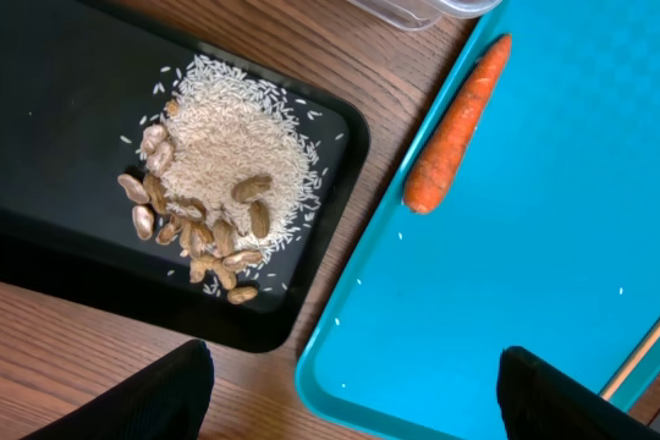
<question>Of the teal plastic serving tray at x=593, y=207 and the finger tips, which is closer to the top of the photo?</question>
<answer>the teal plastic serving tray at x=593, y=207</answer>
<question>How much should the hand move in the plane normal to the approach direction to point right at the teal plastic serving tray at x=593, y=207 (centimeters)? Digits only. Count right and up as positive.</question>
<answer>[18.6, -5.4]</answer>
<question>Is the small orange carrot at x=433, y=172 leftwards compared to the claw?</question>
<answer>no</answer>
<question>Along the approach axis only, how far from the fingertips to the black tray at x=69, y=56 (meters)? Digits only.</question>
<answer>0.194</answer>
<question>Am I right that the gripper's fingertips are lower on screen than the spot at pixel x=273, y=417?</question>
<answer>no</answer>
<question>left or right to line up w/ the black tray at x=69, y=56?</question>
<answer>left</answer>
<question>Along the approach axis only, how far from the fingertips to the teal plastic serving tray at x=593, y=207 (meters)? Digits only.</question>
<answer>0.213</answer>
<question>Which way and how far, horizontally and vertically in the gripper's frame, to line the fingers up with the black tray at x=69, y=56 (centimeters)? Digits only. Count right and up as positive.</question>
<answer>[-17.9, 5.6]</answer>
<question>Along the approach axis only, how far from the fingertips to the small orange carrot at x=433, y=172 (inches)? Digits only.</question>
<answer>7.2</answer>
